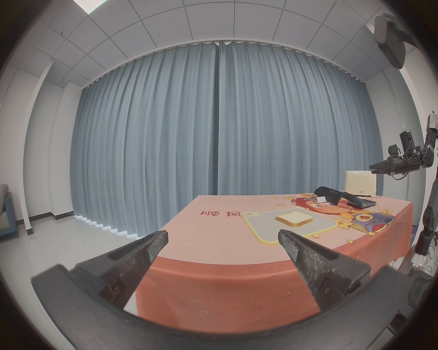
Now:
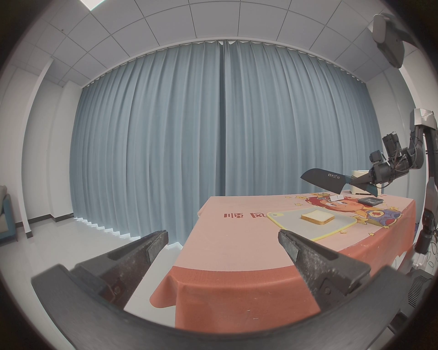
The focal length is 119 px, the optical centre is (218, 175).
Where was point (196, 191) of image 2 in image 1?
[190, 191]
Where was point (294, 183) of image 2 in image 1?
[288, 183]
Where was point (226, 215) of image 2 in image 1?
[203, 213]
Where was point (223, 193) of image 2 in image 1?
[215, 193]
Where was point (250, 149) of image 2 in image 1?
[243, 149]
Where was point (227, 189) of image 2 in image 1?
[220, 188]
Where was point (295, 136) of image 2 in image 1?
[289, 137]
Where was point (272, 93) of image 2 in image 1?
[266, 93]
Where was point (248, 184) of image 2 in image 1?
[240, 184]
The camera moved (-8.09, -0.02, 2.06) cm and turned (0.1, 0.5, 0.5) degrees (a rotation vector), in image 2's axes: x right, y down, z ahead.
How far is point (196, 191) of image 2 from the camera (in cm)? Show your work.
Same point in image 1: (190, 191)
Lens distortion: small
Without the rotation = (190, 191) rotated by (-0.1, -0.5, -0.5) degrees = (189, 191)
Shift in x = 189 − 196 = -7 px, too small to triangulate
Estimated depth ≈ 117.8 cm
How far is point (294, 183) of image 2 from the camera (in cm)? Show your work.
Same point in image 1: (288, 183)
Lens distortion: too large to triangulate
Estimated depth ≈ 115.1 cm
